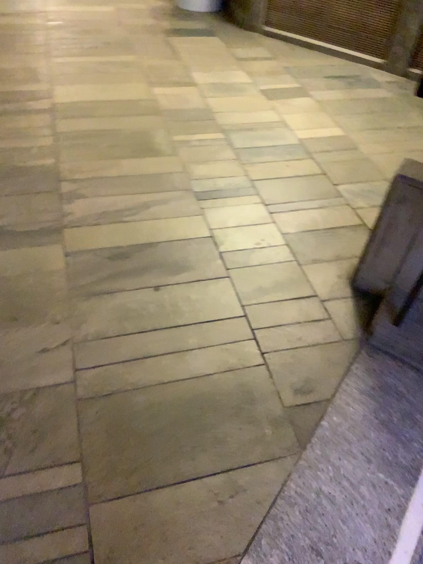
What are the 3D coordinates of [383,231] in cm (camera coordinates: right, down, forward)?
(60, -15, 163)

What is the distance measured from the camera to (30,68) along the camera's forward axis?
3.12 meters

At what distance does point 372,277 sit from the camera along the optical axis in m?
1.74

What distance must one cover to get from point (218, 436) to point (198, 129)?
1857 mm

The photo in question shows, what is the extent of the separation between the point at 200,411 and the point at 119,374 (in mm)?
283

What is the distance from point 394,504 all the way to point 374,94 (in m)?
2.78

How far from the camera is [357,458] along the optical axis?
1.34 metres

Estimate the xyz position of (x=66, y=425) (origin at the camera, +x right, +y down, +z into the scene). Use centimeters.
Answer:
(-41, 42, 134)

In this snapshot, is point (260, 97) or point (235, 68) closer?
point (260, 97)

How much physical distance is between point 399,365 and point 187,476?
2.63 ft

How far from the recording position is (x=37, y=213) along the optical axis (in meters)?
2.03

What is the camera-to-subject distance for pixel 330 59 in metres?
3.62

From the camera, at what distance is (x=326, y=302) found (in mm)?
1776

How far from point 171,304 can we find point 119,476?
2.08ft

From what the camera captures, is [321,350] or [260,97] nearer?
[321,350]

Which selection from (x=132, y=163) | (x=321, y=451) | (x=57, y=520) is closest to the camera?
(x=57, y=520)

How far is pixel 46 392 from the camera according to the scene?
1.41 m

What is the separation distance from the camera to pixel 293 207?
7.25 feet

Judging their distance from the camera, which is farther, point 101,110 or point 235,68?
point 235,68

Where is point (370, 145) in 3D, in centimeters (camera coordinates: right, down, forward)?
(91, -75, 270)

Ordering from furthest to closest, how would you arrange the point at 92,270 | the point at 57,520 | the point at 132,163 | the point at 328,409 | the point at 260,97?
1. the point at 260,97
2. the point at 132,163
3. the point at 92,270
4. the point at 328,409
5. the point at 57,520

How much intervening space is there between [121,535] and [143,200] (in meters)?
1.40

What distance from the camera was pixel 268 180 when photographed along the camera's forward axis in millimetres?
2363
